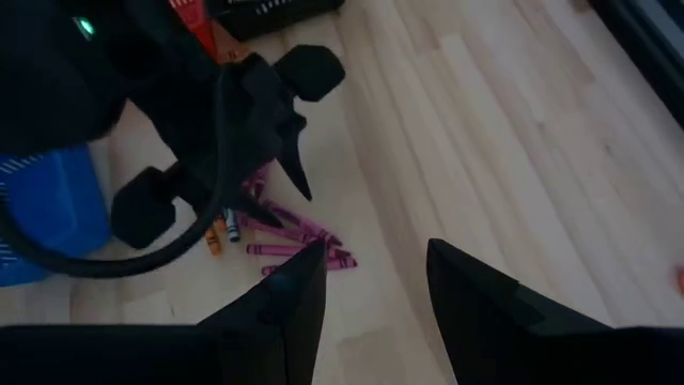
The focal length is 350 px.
To come in line with the gripper, the black basket @ <250, 17> has to travel across the image to the right.
Gripper direction (vertical, image) to get closer to the pink crayon @ <343, 263>: down.
As the camera sees it, getting the black basket @ <250, 17> to the pink crayon @ <343, 263> takes a move of 0.097 m right, 0.241 m down and 0.063 m back.
